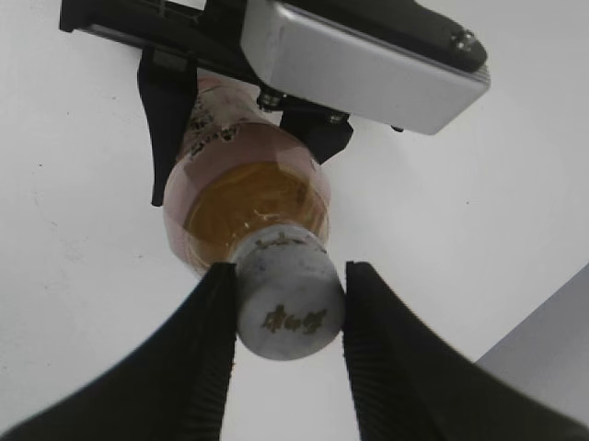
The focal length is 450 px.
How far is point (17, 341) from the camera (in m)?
0.316
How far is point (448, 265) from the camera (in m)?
0.431
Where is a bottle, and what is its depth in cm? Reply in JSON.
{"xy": [246, 197], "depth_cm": 13.0}
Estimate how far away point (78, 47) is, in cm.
27.4
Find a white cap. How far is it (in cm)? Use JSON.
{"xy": [291, 302], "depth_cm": 10.6}
